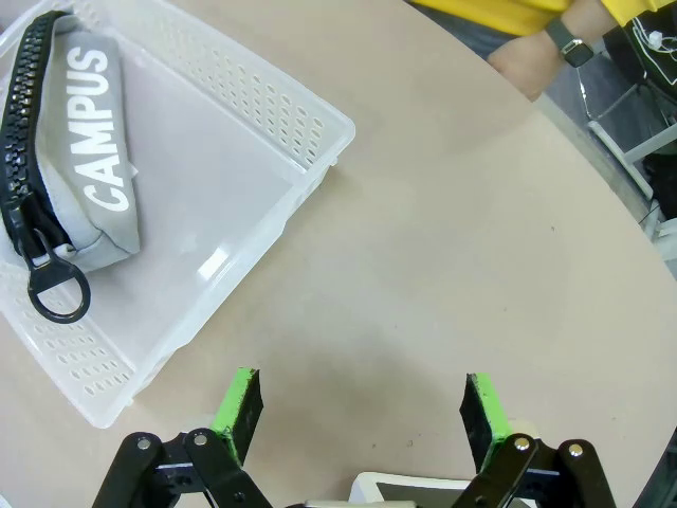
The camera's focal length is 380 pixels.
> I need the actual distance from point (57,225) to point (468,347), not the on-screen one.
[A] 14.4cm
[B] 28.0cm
[B] 28.0cm
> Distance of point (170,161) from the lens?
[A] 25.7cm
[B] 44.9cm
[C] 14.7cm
[A] 25.7cm
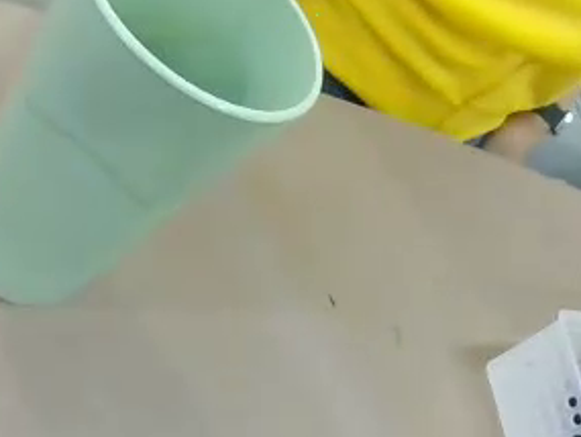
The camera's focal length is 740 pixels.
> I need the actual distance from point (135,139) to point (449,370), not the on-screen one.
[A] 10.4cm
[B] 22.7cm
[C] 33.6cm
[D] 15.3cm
[C] 33.6cm
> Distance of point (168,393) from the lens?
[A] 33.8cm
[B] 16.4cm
[A] 33.8cm
